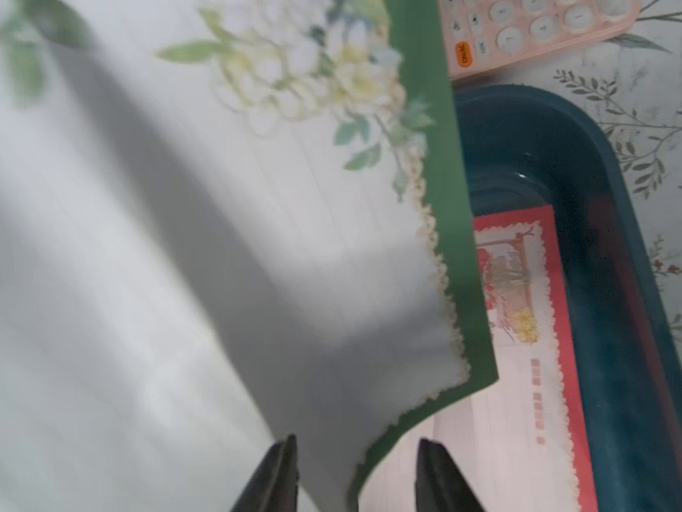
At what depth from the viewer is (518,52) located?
23.4cm

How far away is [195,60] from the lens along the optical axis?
0.080m

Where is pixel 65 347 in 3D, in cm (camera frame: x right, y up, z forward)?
(-6.7, -2.1, 10.3)

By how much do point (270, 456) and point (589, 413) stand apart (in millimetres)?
184

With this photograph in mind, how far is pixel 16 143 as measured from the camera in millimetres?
83

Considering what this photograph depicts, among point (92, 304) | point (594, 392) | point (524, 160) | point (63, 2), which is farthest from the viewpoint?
point (524, 160)

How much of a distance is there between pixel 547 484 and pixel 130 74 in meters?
0.235

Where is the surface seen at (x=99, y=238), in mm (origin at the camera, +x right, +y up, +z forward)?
(-53, 4, 92)

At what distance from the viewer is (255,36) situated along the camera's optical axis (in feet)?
0.254

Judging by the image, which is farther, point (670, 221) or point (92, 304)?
point (670, 221)

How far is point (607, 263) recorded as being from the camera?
17.4cm

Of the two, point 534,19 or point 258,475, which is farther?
point 534,19

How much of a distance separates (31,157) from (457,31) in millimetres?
244

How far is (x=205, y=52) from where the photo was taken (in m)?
0.079

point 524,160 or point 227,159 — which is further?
point 524,160

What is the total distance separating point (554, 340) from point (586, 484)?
0.208 feet

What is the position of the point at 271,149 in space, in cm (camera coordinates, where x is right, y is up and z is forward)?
(-1.5, 2.2, 9.0)

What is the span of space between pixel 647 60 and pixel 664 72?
0.011 metres

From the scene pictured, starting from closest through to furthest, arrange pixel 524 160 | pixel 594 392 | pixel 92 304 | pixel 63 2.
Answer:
1. pixel 63 2
2. pixel 92 304
3. pixel 594 392
4. pixel 524 160

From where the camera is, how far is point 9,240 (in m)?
0.091

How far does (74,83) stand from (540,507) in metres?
0.244

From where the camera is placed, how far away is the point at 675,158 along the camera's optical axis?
0.204 meters

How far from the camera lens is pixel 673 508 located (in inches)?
5.92
